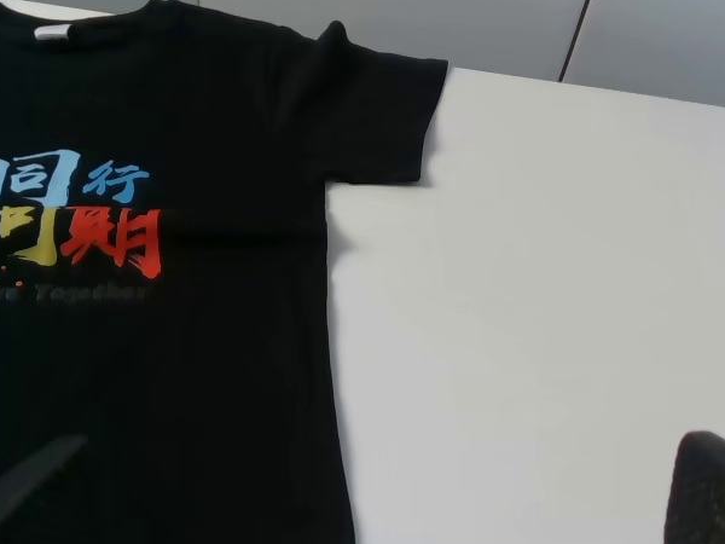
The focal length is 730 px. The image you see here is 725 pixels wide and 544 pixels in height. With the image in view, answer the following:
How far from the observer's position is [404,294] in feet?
1.55

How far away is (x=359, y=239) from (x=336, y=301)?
0.06 metres

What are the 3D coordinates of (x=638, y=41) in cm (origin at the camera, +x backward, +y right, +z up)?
(-69.8, 25.9, 21.6)

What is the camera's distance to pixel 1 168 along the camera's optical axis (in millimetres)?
511

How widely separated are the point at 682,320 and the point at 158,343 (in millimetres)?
329

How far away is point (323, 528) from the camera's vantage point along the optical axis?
1.192 ft

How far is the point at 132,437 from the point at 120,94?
0.30 m

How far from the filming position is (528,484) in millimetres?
397

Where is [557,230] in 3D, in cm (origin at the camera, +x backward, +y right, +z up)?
(-52.3, 13.8, 3.0)

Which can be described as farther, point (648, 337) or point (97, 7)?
point (97, 7)

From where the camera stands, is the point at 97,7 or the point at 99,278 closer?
the point at 99,278

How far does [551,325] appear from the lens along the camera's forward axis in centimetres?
46.8

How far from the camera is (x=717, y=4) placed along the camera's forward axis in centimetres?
65.9

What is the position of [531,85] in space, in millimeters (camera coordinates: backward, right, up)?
(-626, 143, 158)

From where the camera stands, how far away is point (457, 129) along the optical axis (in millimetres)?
581

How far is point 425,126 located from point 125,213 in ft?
0.80

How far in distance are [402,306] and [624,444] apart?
15.1 cm

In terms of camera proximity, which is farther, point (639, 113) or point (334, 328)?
point (639, 113)

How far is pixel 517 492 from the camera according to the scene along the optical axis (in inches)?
15.47

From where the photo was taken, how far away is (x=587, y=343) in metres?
0.46

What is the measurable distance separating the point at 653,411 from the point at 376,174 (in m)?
0.25
